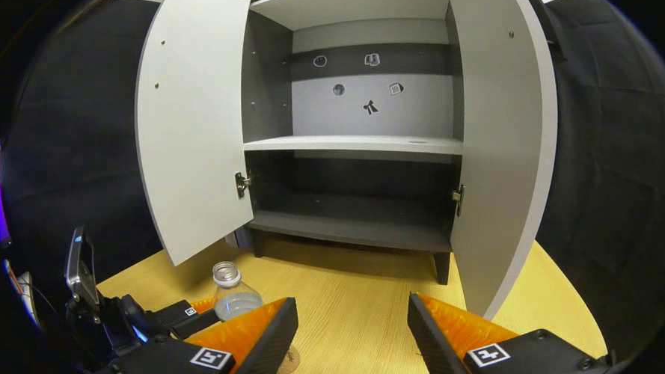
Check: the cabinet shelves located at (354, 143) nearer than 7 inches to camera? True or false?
False.
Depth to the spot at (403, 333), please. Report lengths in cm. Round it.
36
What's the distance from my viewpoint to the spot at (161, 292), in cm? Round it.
46
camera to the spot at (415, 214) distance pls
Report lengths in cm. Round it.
60
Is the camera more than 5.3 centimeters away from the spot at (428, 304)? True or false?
True.
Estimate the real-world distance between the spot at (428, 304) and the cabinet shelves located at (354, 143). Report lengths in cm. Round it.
36
